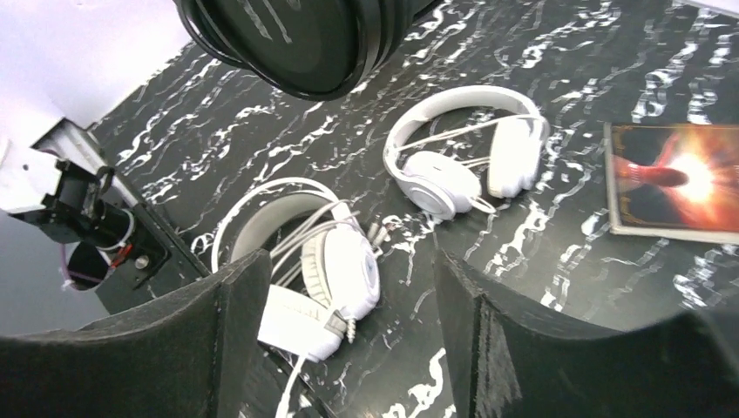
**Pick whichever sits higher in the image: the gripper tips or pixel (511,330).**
The gripper tips.

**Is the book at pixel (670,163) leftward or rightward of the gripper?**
Right.

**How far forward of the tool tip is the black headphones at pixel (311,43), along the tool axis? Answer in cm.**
Approx. 2.8 cm.

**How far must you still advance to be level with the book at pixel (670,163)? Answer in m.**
Approx. 0.226 m.

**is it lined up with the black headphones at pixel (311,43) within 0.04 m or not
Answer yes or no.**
No.

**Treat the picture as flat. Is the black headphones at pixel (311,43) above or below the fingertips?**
Above.

